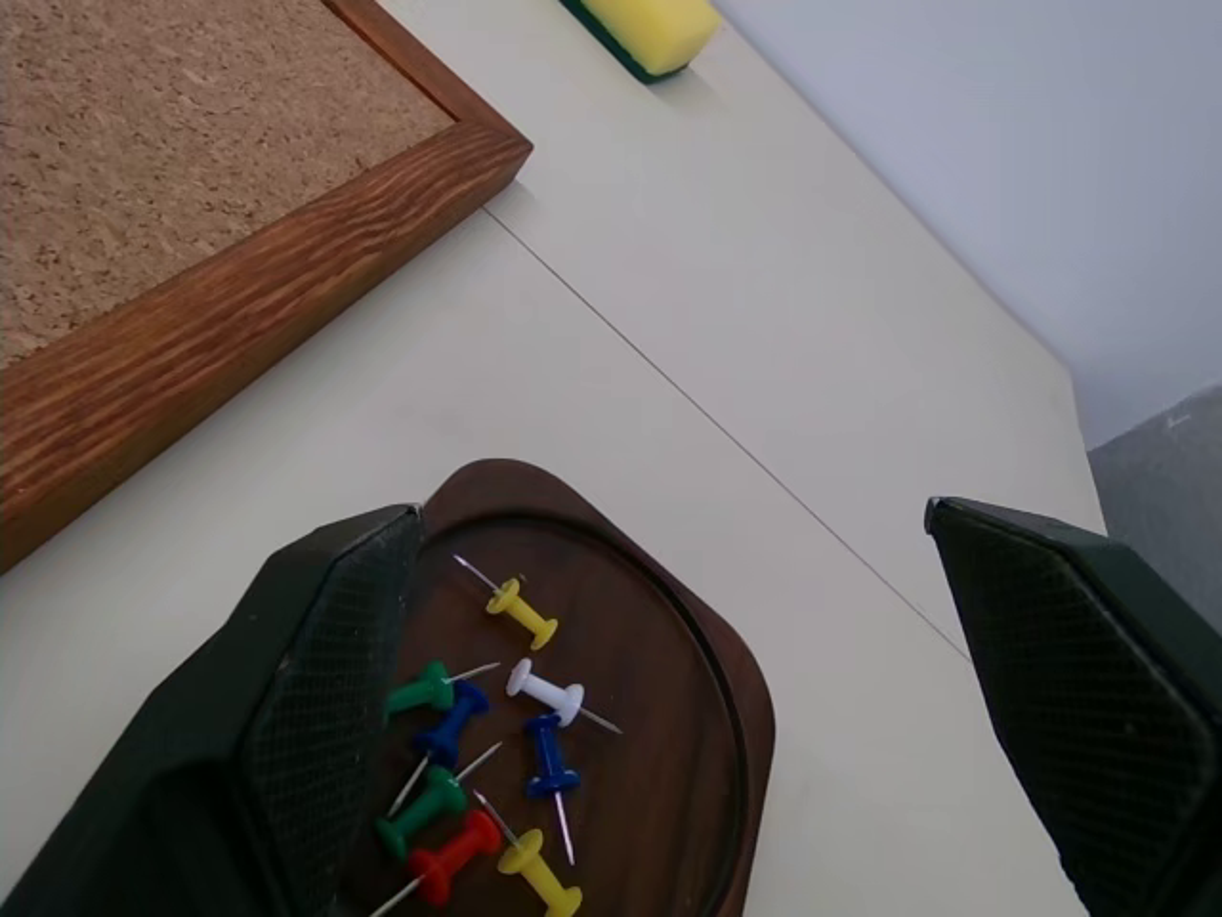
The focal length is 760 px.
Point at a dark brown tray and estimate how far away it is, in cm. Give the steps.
Location: (652, 688)
Edges: (426, 505), (747, 877)
Size in pixels = √((747 − 426)² + (877 − 505)²) = 491 px
Actual size ≈ 10.6 cm
Depth = focal length × actual size ÷ size in pixels = 760 × 10.6 ÷ 491 = 16.4 cm
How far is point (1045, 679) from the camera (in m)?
0.076
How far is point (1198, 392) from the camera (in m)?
0.578
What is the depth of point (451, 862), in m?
0.131
